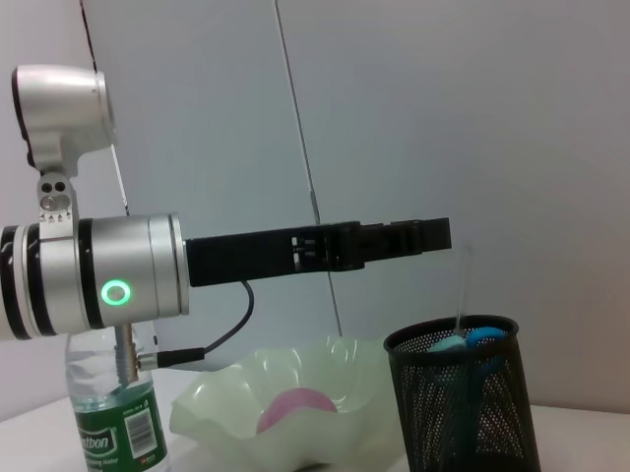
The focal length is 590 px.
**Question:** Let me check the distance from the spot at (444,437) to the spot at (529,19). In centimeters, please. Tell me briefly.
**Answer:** Best guess: 29.9cm.

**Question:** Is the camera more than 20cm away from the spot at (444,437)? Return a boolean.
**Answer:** true

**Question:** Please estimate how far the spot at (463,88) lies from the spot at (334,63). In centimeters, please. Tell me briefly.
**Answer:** About 14.1cm, straight-line.

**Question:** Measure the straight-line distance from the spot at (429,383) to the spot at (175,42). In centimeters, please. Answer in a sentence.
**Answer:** I'd say 56.3cm.

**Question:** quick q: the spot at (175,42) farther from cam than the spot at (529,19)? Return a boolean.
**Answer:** true

